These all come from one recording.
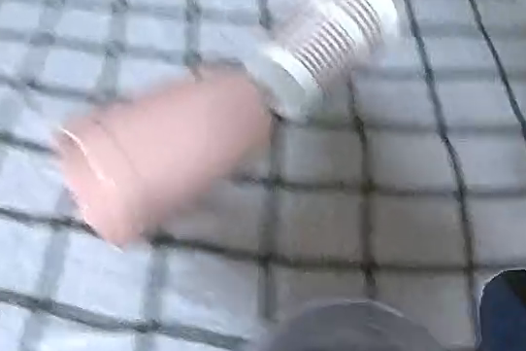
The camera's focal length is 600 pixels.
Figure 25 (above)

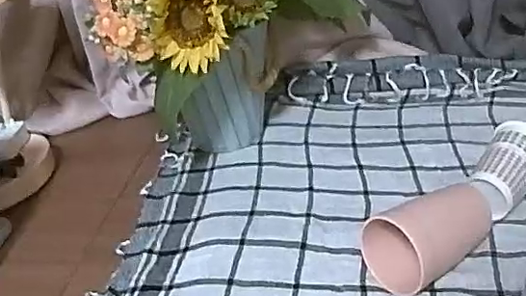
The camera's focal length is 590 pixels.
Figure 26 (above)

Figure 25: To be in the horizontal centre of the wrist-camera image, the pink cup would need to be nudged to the right.
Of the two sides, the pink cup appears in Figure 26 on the right.
